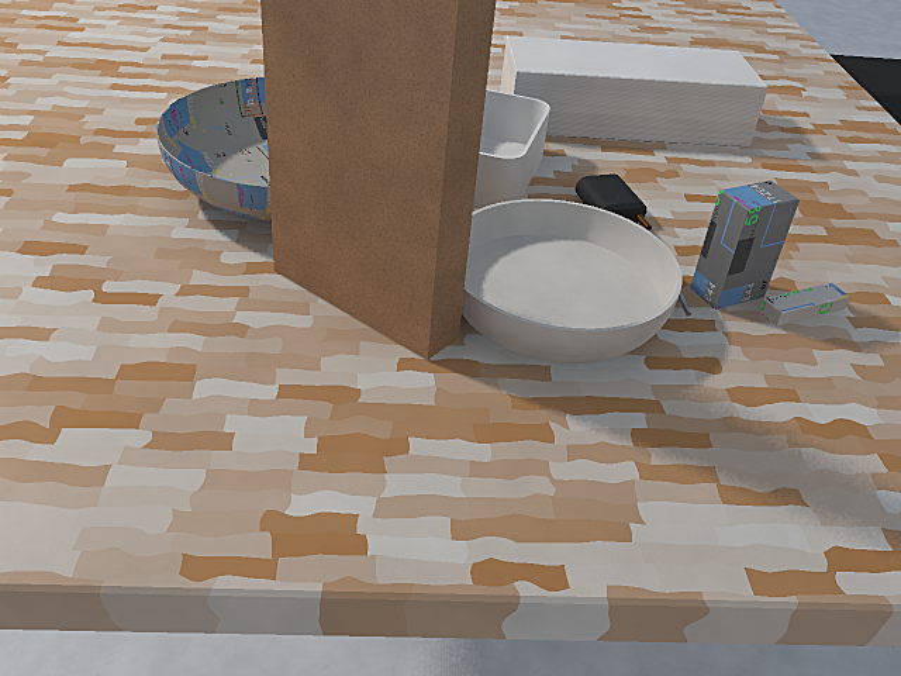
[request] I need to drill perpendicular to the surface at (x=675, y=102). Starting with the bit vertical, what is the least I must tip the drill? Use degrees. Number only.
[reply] 90
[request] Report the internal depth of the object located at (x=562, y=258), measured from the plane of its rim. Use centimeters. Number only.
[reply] 2.2
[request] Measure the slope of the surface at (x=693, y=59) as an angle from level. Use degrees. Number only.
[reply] 0
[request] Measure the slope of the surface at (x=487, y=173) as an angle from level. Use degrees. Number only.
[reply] 90
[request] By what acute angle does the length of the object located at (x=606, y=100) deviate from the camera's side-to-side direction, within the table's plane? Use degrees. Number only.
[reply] 3
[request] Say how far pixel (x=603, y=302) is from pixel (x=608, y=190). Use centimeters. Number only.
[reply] 12.1
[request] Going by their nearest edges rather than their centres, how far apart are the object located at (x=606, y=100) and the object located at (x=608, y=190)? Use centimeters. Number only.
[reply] 8.7
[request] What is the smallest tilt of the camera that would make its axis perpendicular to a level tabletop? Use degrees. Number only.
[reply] 52
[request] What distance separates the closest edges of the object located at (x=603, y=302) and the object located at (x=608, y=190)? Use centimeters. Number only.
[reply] 2.0
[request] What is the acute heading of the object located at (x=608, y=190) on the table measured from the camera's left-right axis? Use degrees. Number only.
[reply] 73
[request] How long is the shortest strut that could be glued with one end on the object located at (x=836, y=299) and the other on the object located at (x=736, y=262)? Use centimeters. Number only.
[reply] 1.0
